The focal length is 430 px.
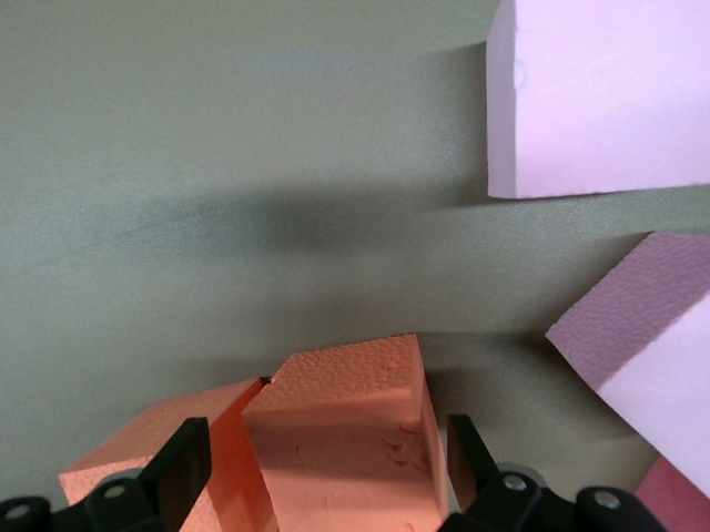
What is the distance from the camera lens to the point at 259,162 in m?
0.191

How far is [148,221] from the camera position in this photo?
20.4 cm

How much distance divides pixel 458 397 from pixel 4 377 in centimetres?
24.2

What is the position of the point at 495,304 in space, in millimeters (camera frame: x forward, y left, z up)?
(183, -59, -16)

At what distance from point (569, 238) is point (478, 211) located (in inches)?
1.51

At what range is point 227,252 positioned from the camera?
20.0 centimetres

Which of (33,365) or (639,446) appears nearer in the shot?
(639,446)

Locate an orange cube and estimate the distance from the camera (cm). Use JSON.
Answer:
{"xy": [338, 444], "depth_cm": 14.2}

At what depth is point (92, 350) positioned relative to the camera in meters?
0.221

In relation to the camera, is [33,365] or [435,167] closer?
[435,167]

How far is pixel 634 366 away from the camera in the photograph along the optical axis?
122 mm

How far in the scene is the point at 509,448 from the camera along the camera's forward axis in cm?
19.2

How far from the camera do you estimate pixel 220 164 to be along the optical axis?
194 mm

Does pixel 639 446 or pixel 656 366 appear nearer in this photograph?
pixel 656 366

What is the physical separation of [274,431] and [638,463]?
156 mm

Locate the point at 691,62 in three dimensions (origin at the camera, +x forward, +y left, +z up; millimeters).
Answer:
(108, -85, 52)

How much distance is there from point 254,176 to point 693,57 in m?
0.156

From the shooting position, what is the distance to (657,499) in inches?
6.72
